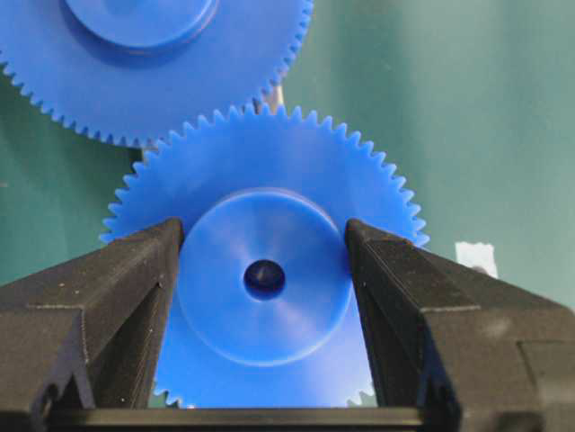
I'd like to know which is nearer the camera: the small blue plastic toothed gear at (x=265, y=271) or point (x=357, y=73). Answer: small blue plastic toothed gear at (x=265, y=271)
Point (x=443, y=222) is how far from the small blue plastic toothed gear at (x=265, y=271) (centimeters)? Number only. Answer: 8.9
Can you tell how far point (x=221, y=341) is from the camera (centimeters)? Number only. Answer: 15.4
